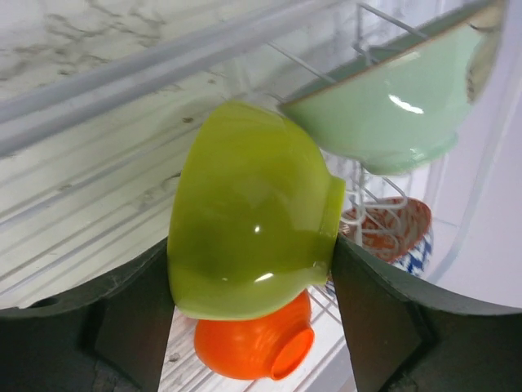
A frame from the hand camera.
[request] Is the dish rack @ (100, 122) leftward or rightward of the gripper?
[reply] left
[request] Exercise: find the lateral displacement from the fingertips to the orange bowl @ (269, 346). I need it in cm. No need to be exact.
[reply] right 1 centimetre
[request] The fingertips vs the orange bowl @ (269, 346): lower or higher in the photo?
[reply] higher
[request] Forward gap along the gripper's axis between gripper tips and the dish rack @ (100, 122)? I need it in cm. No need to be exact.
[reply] 6 centimetres
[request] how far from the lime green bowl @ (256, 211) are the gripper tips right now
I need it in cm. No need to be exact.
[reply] 4 centimetres
